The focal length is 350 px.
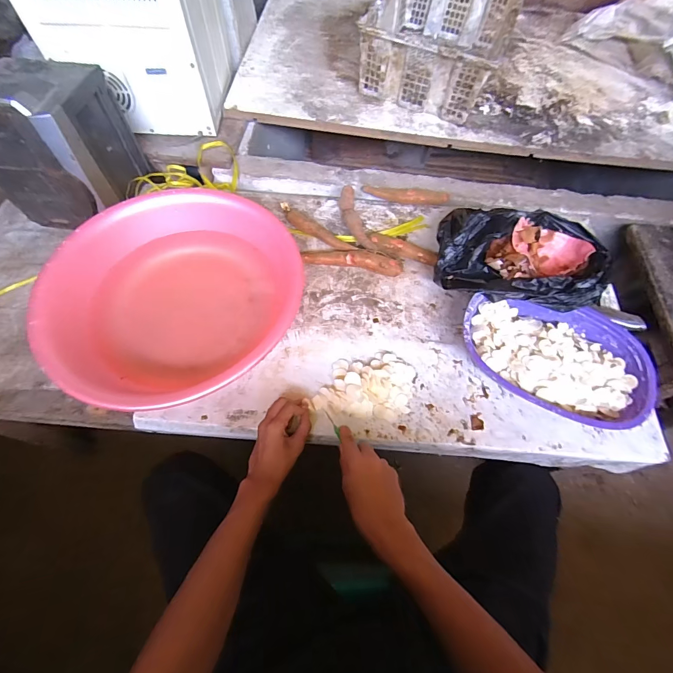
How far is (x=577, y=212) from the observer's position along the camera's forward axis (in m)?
0.83

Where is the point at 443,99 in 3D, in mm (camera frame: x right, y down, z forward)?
(272, -604, 869)

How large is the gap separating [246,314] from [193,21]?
0.61 m

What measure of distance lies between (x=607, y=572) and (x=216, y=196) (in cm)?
158.8

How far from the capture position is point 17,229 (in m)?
0.76

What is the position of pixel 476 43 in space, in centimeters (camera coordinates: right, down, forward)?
(44.5, -93.8, 108.5)

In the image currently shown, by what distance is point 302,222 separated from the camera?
752 mm

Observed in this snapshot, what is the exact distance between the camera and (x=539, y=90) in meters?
1.01

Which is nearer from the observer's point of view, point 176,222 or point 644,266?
point 176,222

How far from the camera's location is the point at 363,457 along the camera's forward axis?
474 millimetres

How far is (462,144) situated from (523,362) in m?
0.62

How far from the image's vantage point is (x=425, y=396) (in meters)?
0.62

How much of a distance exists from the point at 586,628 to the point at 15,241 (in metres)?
1.93

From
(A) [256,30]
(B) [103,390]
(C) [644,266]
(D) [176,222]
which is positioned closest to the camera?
(B) [103,390]

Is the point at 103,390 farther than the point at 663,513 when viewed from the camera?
No

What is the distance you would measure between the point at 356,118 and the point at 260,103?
25.0 centimetres

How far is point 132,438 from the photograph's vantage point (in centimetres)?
119.0

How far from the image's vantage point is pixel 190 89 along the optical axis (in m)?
0.75

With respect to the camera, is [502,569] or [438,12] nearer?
[502,569]

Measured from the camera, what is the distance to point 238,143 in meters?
0.88

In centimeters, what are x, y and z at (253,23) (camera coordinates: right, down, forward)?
(-26.0, -97.9, 104.4)

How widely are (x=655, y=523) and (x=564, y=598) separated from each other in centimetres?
39.2

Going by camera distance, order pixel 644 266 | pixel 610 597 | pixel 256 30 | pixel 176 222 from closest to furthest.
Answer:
pixel 176 222, pixel 644 266, pixel 256 30, pixel 610 597
